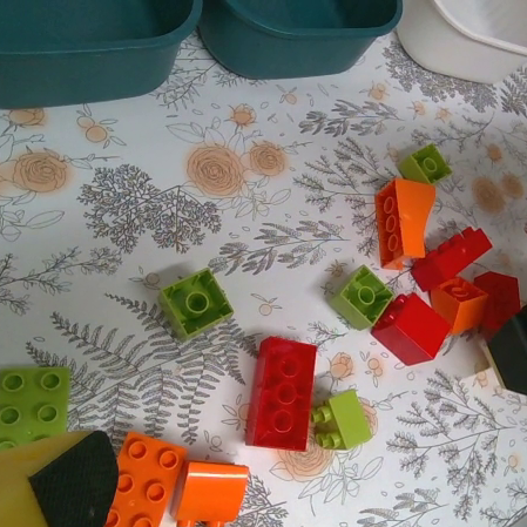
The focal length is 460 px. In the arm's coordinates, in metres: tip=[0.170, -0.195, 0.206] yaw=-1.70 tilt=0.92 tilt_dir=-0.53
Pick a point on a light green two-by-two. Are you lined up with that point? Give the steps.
Light green two-by-two: at (195, 304)
Going straight down, the gripper lands at: (187, 456)
Error right in the image ~ -0.003 m
Error up in the image ~ 0.083 m
Image right, in the arm's axes = (cos(yaw), sin(yaw)) = (cos(-1.70), sin(-1.70)) = (-0.129, -0.992)
Image up, in the arm's axes = (-sin(yaw), cos(yaw)) = (0.992, -0.129)
Move = error right * image right + error up * image up = -0.003 * (-0.129, -0.992) + 0.083 * (0.992, -0.129) = (0.083, -0.008) m
New position = tip + move = (0.170, -0.195) + (0.083, -0.008) = (0.253, -0.203) m
Distance to move = sqrt(0.083**2 + (-0.008)**2) = 0.083 m
Lined up (within 0.02 m)? 0.083 >= 0.02, so no
